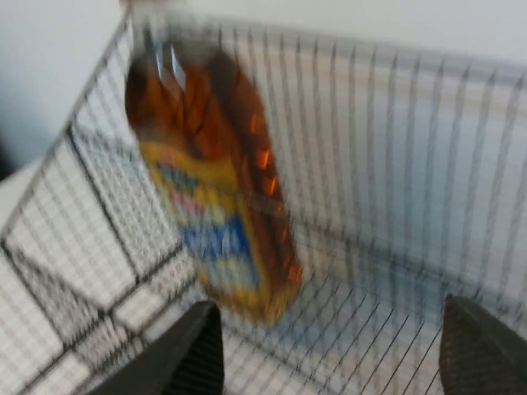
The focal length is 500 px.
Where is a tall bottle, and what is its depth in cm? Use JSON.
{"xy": [195, 110], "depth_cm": 28.0}
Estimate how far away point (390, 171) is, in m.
0.406
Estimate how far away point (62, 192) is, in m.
0.711
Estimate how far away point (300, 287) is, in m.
0.420
